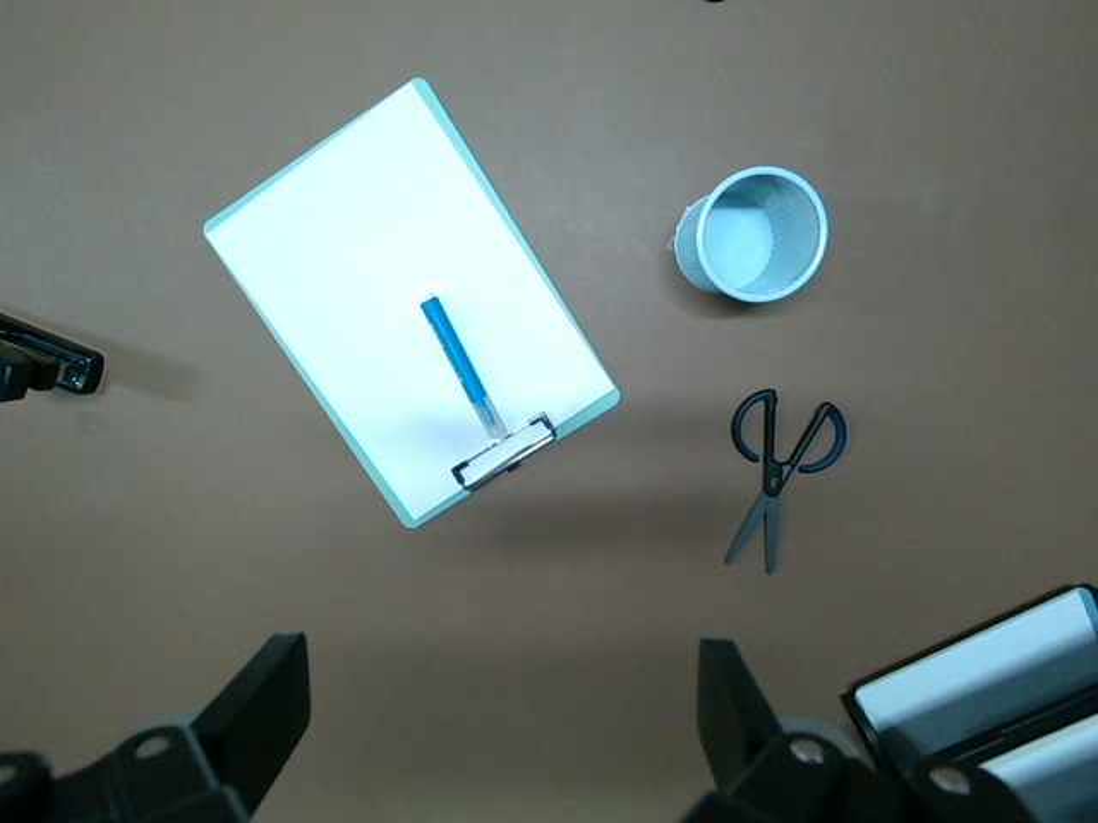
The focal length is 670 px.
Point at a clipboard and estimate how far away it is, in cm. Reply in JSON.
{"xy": [386, 218], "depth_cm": 54.4}
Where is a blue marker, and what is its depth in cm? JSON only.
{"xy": [433, 307], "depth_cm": 54.2}
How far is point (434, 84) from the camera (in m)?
0.529
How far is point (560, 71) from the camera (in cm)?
52.6
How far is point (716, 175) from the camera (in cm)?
53.7
